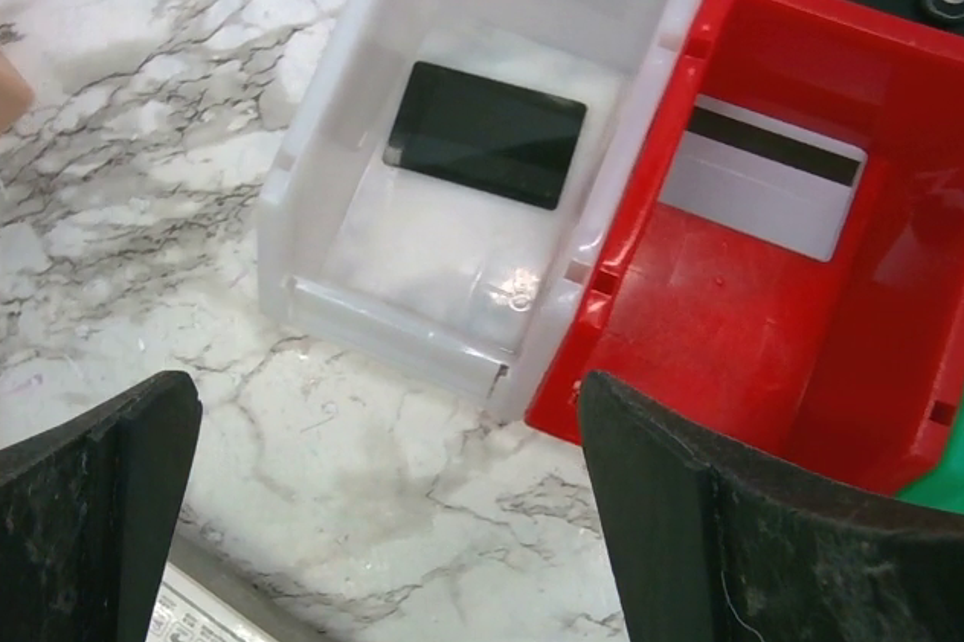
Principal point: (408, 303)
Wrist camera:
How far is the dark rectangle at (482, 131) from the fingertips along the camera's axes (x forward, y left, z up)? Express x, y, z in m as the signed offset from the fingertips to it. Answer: 0.162, -0.040, 0.099
